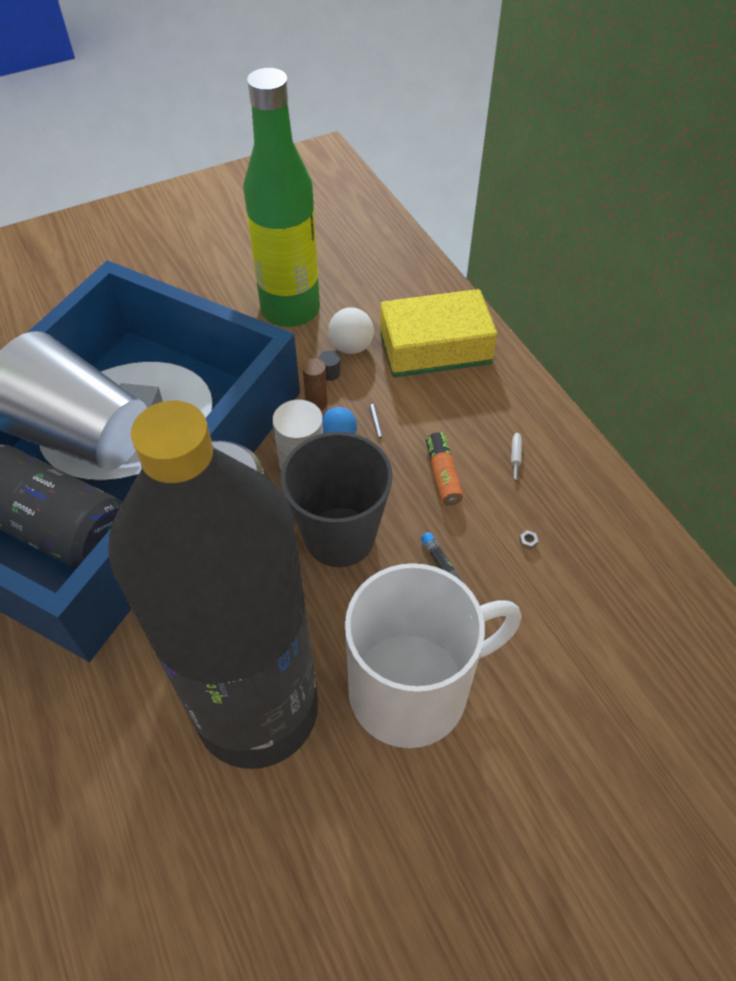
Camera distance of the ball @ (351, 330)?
Approx. 29.2 in.
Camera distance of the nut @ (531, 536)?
Approx. 25.7 in.
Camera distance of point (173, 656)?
Approx. 15.9 in.
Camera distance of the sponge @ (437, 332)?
Approx. 28.9 in.
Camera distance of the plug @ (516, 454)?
Approx. 27.3 in.
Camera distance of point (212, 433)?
Approx. 24.5 in.
